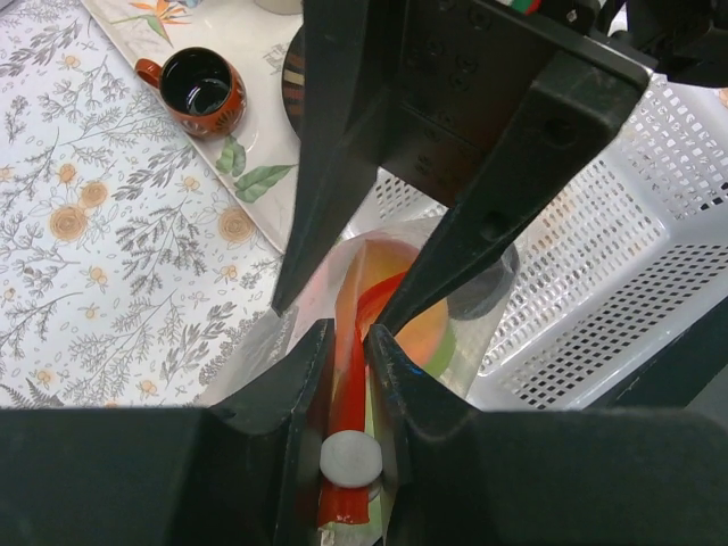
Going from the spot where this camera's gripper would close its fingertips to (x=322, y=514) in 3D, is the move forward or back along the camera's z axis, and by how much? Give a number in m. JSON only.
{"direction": "back", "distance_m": 0.053}

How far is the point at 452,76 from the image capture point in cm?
12.6

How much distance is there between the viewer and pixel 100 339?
464mm

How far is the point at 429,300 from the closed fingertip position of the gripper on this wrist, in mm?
29

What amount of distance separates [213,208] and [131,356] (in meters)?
0.18

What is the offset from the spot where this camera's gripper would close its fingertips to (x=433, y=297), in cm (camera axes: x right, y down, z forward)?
(2.8, -1.1, 0.3)

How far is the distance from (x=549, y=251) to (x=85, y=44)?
57.3 cm

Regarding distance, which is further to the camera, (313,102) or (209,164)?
(209,164)

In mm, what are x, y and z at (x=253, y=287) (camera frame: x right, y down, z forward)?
(-108, 11, 474)

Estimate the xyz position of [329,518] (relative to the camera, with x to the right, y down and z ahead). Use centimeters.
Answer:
(-0.5, 5.1, 9.5)

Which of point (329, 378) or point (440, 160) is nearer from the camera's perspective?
point (329, 378)

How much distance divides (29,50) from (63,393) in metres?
0.39

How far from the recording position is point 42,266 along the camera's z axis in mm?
472

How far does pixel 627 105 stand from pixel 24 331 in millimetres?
556

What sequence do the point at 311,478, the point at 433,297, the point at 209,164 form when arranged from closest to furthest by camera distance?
the point at 311,478, the point at 433,297, the point at 209,164

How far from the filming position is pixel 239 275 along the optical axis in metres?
0.47

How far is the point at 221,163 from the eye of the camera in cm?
48.5

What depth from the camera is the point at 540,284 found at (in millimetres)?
481

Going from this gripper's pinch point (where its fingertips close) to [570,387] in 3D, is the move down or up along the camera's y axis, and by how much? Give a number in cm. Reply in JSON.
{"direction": "down", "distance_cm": 7.8}

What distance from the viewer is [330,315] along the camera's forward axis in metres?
0.17

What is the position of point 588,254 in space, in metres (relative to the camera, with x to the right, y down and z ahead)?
(0.256, -0.025, 0.485)

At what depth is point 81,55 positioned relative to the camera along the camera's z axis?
0.50 meters

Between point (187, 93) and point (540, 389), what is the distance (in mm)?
460

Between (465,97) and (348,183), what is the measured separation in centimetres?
4.7

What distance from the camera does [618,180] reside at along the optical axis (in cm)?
49.5

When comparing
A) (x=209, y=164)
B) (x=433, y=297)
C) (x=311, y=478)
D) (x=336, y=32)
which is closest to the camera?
(x=311, y=478)

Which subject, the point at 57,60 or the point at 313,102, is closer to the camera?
the point at 313,102
